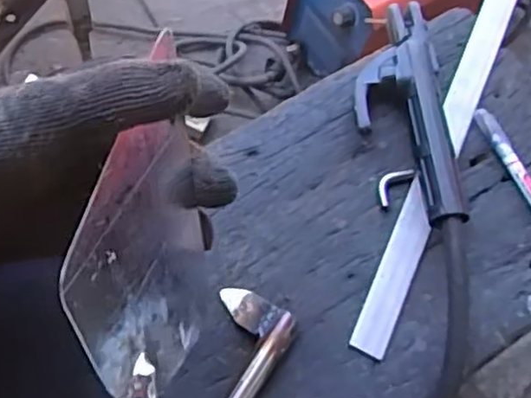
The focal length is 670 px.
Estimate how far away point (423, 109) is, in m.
0.509
